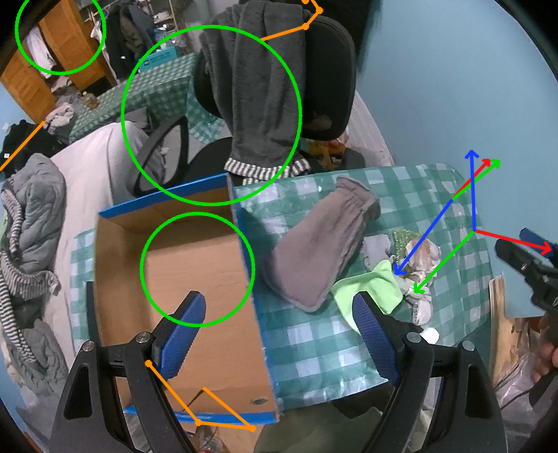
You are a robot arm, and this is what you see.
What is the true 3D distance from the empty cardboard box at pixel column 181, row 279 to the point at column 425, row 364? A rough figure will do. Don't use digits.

thirty-four centimetres

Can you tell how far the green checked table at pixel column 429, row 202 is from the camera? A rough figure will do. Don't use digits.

thirty-six centimetres

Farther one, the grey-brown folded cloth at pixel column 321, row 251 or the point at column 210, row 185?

the grey-brown folded cloth at pixel column 321, row 251

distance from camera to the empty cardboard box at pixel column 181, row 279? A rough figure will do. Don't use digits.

thirty-two centimetres

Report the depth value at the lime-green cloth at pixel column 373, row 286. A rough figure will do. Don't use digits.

twenty-nine centimetres

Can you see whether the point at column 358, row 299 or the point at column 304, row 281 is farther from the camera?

the point at column 304, row 281

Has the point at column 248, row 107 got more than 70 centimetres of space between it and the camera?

no

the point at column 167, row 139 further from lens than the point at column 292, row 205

yes

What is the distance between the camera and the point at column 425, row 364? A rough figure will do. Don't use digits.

six centimetres

